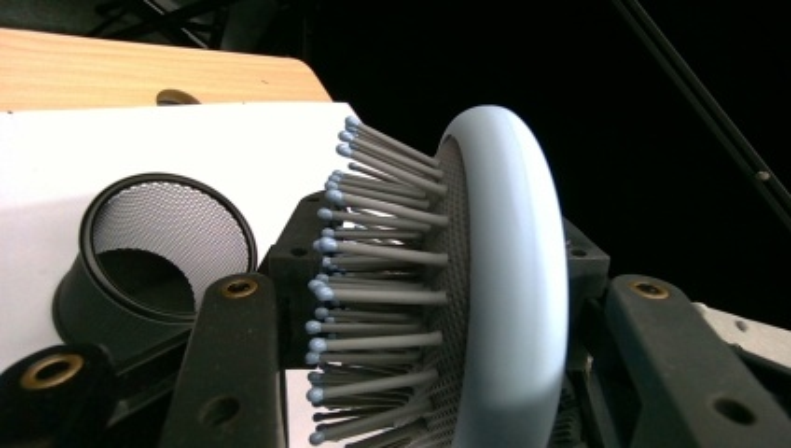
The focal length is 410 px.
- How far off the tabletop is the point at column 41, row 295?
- 0 mm
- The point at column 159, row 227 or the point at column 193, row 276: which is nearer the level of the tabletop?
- the point at column 193, row 276
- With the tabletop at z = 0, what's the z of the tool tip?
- 246 mm
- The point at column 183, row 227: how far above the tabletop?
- 59 mm
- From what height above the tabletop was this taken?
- 309 mm
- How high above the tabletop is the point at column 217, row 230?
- 78 mm
